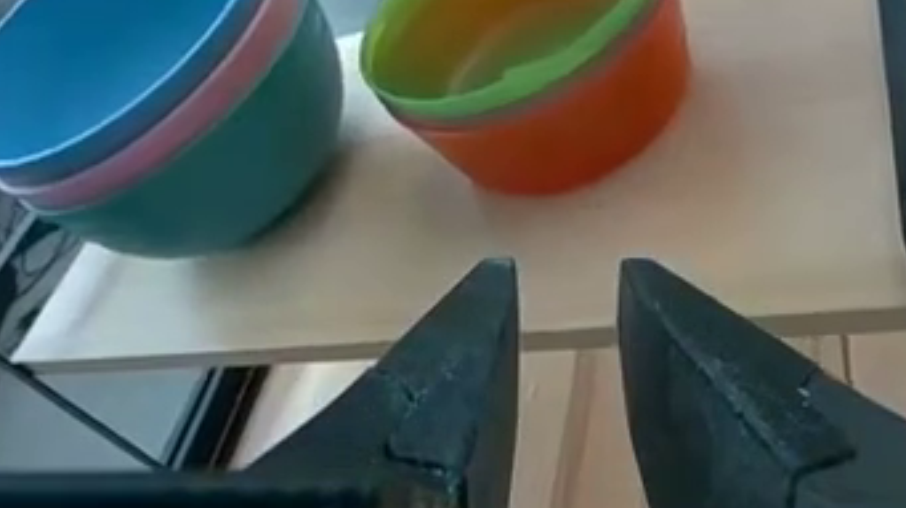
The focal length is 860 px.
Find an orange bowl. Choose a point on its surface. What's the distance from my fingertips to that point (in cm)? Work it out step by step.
Where the fingertips would meet: pixel (570, 295), depth ≈ 11.0 cm
Orange bowl: pixel (540, 150), depth ≈ 28.5 cm
Forward = object depth - fingertip depth = 28.5 - 11.0 = 17.5 cm
Right of the fingertips ≈ 0.6 cm
Down from the fingertips ≈ -1.7 cm
Total distance = sqrt(forward^2 + right^2 + down^2) = sqrt(17.5^2 + 0.6^2 + (-1.7)^2) = 17.6 cm
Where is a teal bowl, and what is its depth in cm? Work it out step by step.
Pixel: (208, 200)
Opposite edges: (113, 248), (338, 65)
Apparent size = sqrt((338 - 113)^2 + (248 - 65)^2) = 290 px
Physical size ≈ 11.5 cm
Distance = focal length * physical size / apparent size = 860 * 11.5 / 290 = 34.1 cm
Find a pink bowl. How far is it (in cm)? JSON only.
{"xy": [107, 176], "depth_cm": 30.7}
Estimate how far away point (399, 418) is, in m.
0.066
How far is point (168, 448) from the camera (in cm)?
49.0
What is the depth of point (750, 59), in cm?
30.7
